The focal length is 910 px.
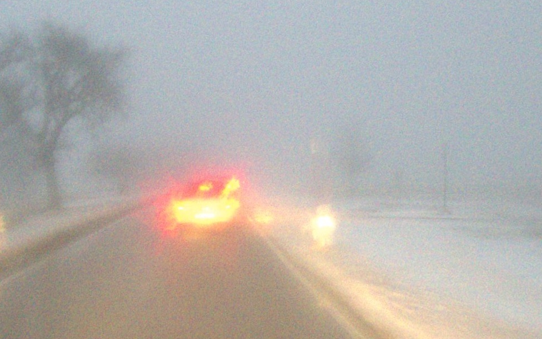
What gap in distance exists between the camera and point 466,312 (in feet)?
35.1

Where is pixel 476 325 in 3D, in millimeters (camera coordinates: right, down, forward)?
(2129, 1544, 9551)

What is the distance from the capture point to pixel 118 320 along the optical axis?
973 centimetres

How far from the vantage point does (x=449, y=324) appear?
31.5 feet

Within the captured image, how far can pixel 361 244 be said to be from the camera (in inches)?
824

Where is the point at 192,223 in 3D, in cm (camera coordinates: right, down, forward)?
(-208, 135, 2396)

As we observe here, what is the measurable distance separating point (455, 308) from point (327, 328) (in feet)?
7.00

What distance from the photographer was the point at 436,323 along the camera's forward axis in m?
9.63

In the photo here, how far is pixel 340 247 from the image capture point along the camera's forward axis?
62.0ft

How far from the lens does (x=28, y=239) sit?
67.8 feet

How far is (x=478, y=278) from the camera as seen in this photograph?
47.2ft

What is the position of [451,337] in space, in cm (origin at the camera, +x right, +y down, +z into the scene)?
(173, 154, 881)

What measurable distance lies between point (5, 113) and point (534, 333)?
11728mm

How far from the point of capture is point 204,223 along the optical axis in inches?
940
